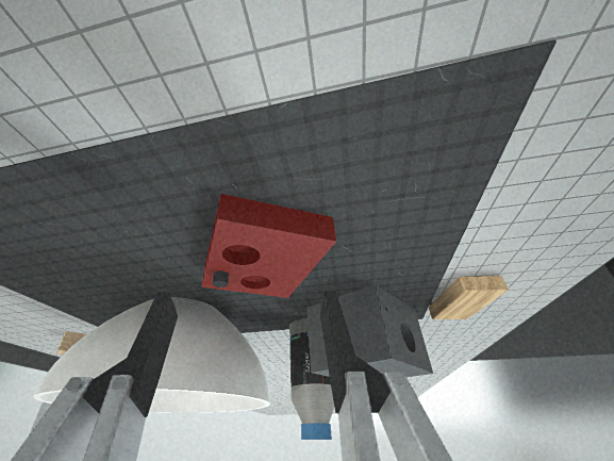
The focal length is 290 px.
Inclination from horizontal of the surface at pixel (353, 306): 90 deg
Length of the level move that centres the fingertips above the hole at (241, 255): 23 millimetres
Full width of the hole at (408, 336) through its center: 27 millimetres
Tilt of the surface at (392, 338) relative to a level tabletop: 89 deg
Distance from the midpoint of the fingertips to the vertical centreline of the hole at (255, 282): 59 millimetres
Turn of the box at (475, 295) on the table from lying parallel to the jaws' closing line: 86 deg
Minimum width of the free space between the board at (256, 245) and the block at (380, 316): 64 millimetres
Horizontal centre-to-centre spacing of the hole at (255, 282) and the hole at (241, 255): 39 millimetres
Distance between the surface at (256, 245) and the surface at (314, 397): 196 millimetres
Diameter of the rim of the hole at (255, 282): 22 millimetres
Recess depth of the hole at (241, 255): 9 millimetres
